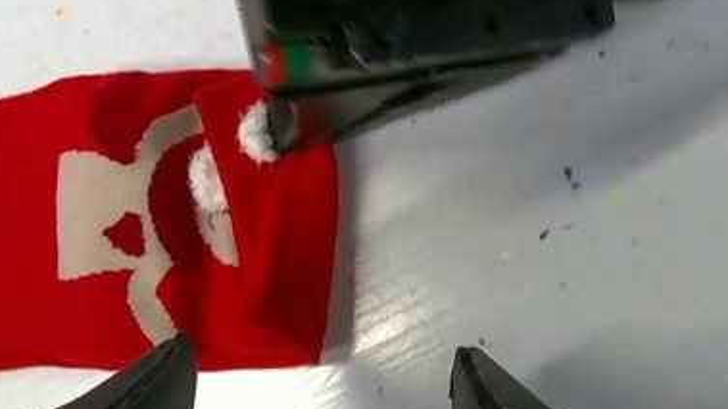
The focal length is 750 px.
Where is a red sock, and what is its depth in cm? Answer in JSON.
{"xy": [29, 229], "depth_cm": 21.3}
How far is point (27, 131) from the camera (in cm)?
21.5
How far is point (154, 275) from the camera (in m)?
0.201
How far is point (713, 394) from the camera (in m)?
0.174
